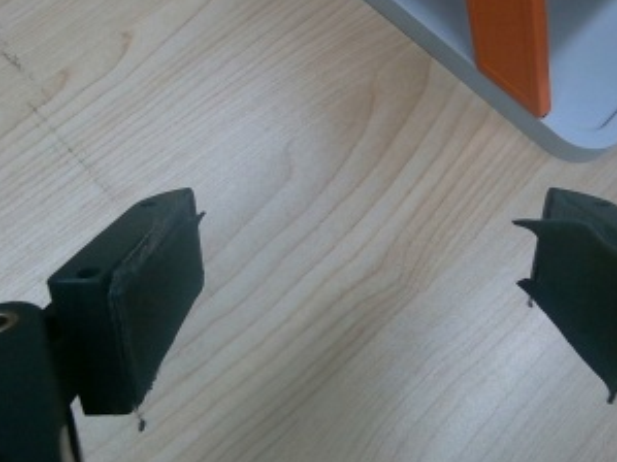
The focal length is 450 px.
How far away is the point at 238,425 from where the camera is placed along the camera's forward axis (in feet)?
0.533

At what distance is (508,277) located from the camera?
0.589ft

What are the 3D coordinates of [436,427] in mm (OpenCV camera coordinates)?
(47, 72, 161)

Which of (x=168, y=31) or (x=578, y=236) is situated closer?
(x=578, y=236)

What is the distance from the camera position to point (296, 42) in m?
0.218

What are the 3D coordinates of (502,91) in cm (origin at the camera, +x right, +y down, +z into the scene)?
(8.8, -6.3, 19.7)

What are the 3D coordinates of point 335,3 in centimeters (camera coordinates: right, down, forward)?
(1.4, -11.6, 22.6)

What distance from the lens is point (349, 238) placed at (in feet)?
0.608

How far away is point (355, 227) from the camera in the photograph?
0.613ft

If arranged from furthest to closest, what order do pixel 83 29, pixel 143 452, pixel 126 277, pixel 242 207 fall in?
1. pixel 83 29
2. pixel 242 207
3. pixel 143 452
4. pixel 126 277

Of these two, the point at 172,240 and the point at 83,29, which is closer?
the point at 172,240

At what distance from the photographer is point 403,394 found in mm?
165

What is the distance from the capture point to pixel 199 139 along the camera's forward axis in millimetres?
200

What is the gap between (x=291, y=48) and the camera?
217mm

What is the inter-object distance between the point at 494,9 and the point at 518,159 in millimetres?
65

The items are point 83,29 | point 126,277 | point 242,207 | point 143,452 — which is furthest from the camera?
point 83,29

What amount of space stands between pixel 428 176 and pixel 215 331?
0.110 meters

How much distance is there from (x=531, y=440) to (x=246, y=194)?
14.6cm

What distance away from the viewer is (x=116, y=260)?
0.253 feet

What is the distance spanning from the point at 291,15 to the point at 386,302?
14.9 cm

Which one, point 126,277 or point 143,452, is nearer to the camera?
point 126,277

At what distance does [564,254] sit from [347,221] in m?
0.104

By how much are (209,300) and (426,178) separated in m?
0.104
